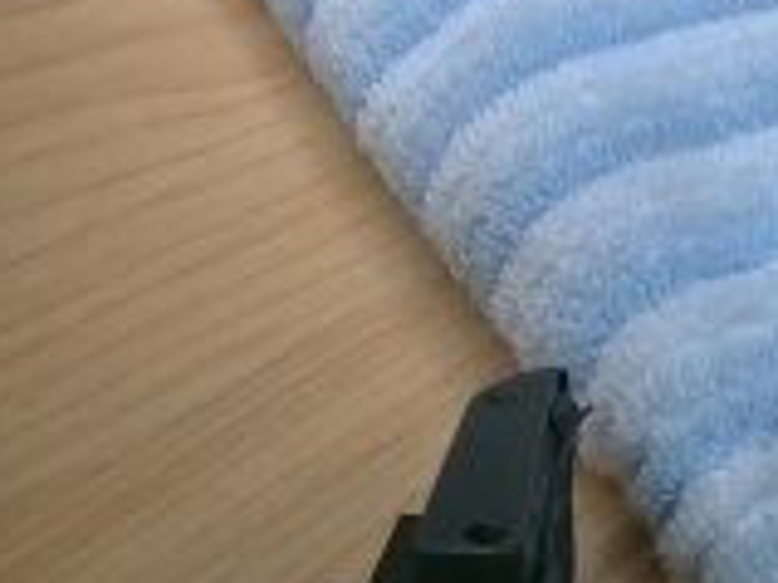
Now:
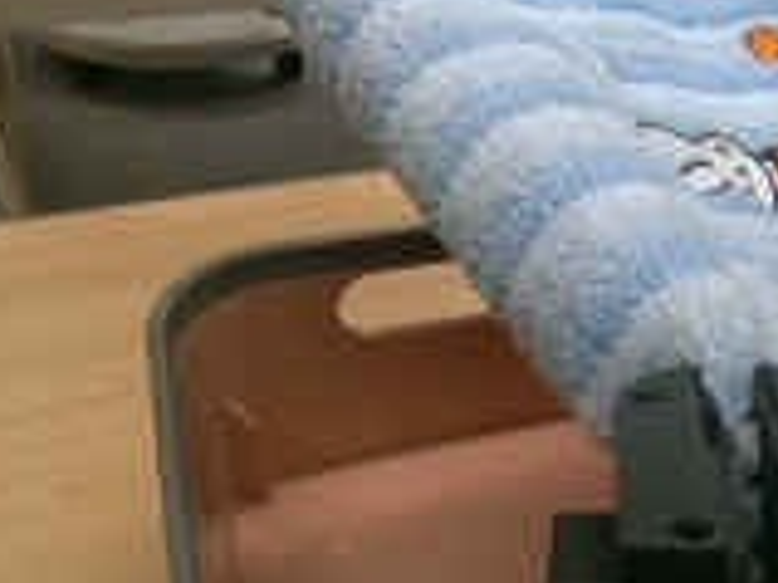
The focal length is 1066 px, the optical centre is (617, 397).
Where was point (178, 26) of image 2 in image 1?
out of view
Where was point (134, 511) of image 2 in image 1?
out of view
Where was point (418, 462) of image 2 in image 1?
out of view
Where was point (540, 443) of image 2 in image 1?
out of view
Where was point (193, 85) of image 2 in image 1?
out of view
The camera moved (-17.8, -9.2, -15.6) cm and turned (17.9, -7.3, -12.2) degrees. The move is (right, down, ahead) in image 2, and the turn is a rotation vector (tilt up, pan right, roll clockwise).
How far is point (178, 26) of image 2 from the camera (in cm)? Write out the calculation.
Match in image 1: out of view, so can't triangulate
Depth ≈ 178.5 cm
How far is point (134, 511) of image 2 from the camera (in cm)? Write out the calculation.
Match in image 1: out of view, so can't triangulate
Depth ≈ 35.1 cm
